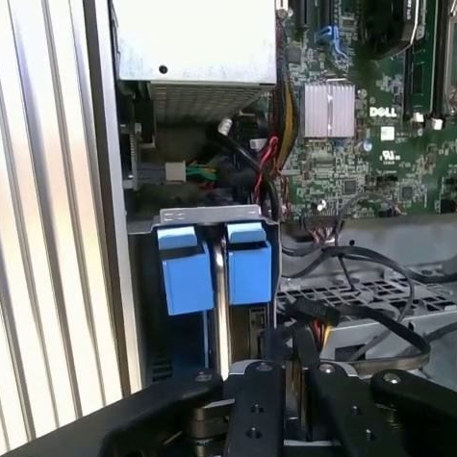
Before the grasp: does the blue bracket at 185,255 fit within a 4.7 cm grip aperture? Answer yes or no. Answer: yes
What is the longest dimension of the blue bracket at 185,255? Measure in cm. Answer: 4.0 cm
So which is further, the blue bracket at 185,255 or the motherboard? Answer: the motherboard
